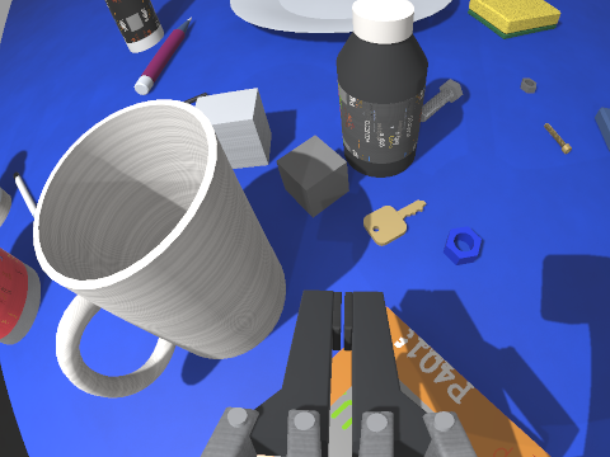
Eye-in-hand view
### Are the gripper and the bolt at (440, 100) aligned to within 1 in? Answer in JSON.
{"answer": false}

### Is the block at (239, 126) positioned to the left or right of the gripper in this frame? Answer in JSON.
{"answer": "left"}

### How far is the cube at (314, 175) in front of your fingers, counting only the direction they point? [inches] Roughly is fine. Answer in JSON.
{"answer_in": 4}

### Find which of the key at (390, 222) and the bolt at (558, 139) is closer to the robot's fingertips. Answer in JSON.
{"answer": "key"}

